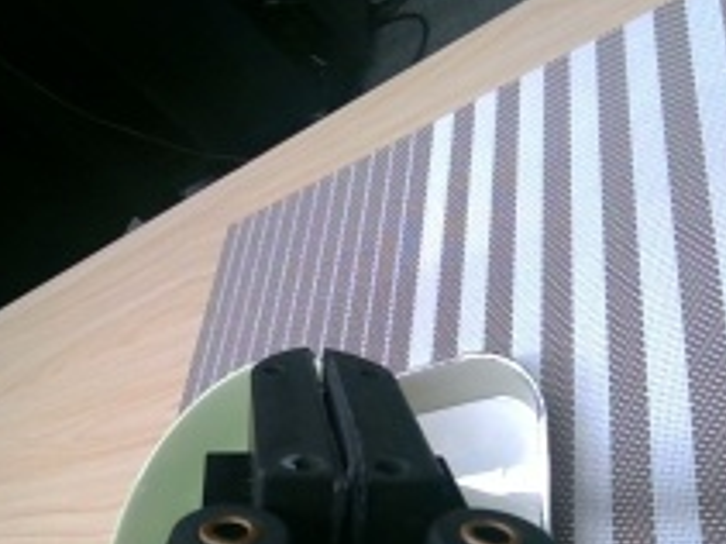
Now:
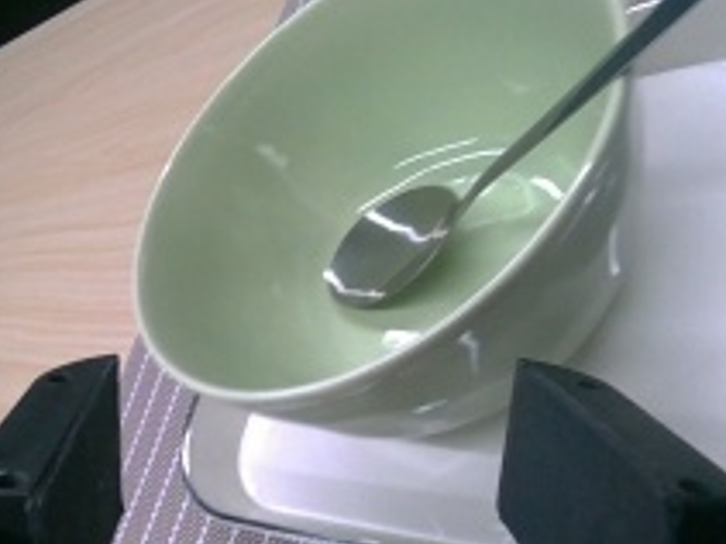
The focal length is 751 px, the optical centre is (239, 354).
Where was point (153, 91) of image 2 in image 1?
[111, 380]
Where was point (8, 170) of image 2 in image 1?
out of view
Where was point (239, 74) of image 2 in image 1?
[160, 448]
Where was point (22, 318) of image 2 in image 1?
out of view
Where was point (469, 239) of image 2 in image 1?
out of view
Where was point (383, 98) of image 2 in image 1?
hidden
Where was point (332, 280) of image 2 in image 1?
out of view
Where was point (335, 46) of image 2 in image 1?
[227, 421]
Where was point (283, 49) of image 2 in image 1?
[190, 427]
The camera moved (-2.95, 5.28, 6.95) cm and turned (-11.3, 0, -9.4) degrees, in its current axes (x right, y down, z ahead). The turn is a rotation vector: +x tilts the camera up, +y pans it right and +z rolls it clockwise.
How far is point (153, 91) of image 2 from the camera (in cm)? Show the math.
Same point in image 1: (111, 380)
Lens distortion: small
Without the rotation = (111, 380) rotated by (11.3, 0, 9.4) degrees = (119, 210)
Parallax in y = 210 - 91 = 119 px
Pixels from centre = 210 - 354 = -144 px
Depth = (focal length * move down - pixels from centre * move ahead) / parallax = (751 * 5.28 - (-144) * 6.95) / 119 = (3965.28 - (-1000.8)) / 119 = 4966.08 / 119 = 41.7 cm
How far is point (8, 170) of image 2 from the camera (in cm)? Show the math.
Same point in image 1: out of view, so can't triangulate
Estimated depth ≈ 51.2 cm
